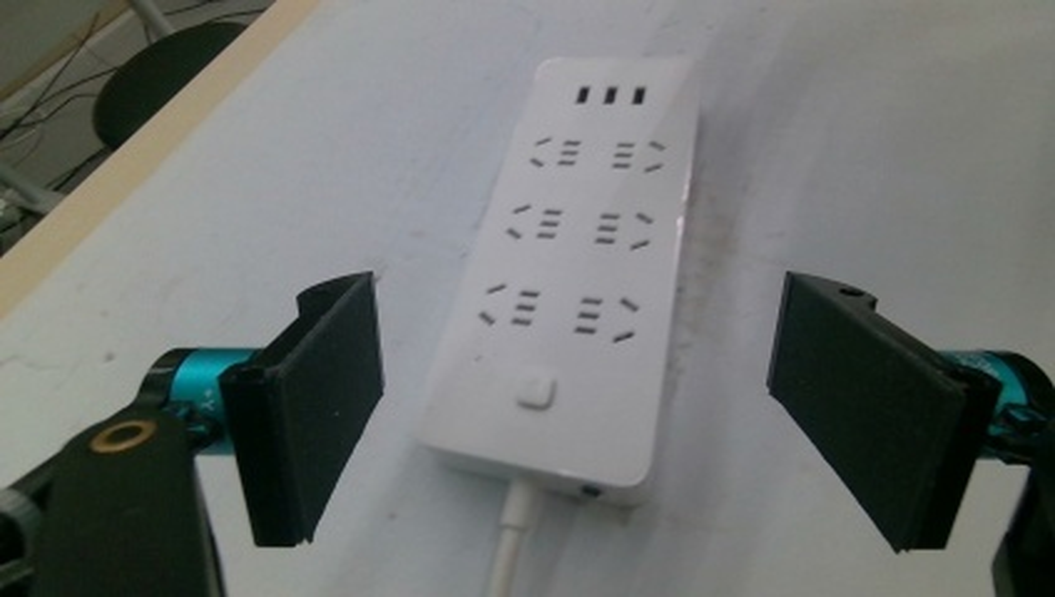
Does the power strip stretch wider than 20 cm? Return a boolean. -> false
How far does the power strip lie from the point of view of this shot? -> 22.2 cm
